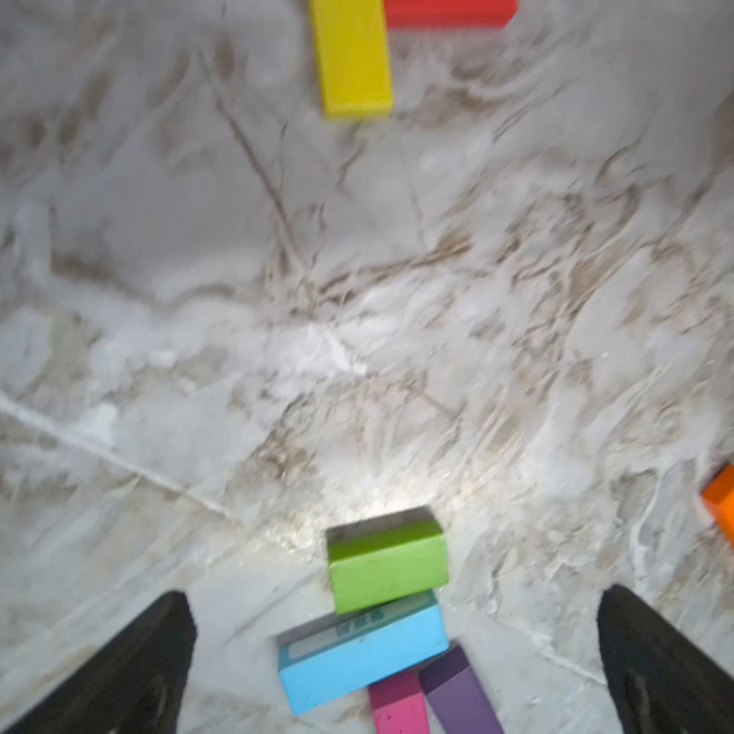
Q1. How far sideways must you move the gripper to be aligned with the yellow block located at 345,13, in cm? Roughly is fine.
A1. Left: 2 cm

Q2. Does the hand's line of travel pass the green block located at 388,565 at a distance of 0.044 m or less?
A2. No

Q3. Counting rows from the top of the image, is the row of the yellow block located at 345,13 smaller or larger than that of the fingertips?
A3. Smaller

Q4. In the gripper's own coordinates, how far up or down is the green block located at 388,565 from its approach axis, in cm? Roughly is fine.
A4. Down: 9 cm

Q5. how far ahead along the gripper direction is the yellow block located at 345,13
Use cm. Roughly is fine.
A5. Approximately 15 cm

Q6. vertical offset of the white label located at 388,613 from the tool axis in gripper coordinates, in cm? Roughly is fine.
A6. Down: 12 cm

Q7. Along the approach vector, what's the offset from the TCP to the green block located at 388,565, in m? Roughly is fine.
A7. Approximately 0.09 m

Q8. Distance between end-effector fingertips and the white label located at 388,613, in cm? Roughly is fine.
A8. Approximately 15 cm

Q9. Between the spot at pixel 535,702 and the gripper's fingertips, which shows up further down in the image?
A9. The spot at pixel 535,702

